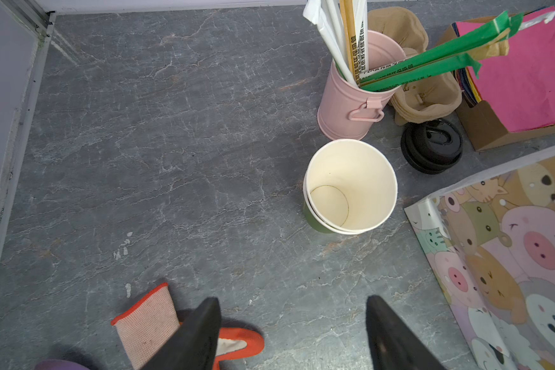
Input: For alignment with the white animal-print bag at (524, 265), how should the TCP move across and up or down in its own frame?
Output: Go 199 millimetres to the right and 47 millimetres down.
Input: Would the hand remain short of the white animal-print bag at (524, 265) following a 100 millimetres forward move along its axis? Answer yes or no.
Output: No
